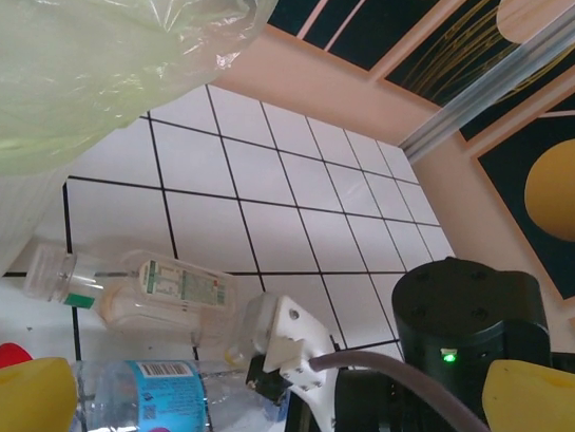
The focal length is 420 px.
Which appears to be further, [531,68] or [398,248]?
[531,68]

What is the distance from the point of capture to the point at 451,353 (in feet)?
0.63

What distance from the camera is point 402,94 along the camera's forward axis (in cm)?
79.3

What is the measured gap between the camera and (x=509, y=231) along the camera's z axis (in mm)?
804

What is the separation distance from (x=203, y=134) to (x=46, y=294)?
0.30 meters

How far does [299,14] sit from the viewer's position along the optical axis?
56.6cm

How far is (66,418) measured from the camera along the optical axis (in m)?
0.09

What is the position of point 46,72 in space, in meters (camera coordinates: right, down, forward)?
(-0.072, -0.043, 0.122)

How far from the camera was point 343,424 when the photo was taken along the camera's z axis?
0.25 m

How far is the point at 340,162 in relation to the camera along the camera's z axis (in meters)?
0.72

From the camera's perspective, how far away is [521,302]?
193mm

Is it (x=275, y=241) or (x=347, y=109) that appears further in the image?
(x=347, y=109)

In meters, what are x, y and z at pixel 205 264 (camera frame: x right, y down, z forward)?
(-0.086, 0.050, 0.429)

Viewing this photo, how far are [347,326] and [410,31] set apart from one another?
46.3 centimetres

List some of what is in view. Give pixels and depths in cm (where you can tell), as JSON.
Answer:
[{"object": "clear green-labelled bottle", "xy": [139, 288]}, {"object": "clear blue-labelled bottle", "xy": [139, 426]}, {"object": "loose red cap", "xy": [5, 356], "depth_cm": 24.3}]

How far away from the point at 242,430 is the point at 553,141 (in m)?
0.73

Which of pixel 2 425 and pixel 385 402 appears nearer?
pixel 2 425

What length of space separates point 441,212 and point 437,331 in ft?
2.48
